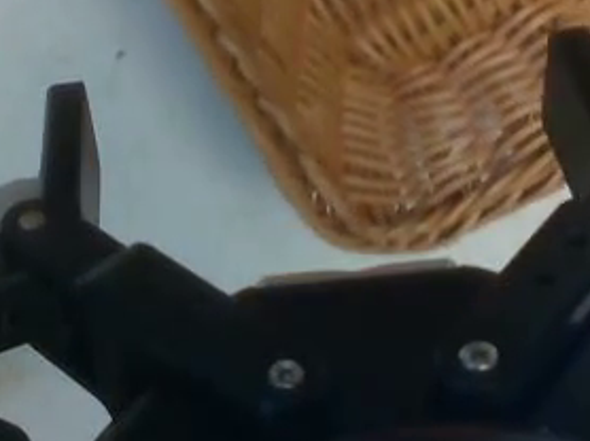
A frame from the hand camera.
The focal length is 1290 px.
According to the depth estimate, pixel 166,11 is 41 centimetres from the camera.
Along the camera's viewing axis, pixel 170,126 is 44 centimetres out.
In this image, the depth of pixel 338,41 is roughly 41 centimetres.
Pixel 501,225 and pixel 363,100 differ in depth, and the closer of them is pixel 363,100.
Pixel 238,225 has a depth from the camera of 46 centimetres.
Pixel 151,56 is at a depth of 42 centimetres.
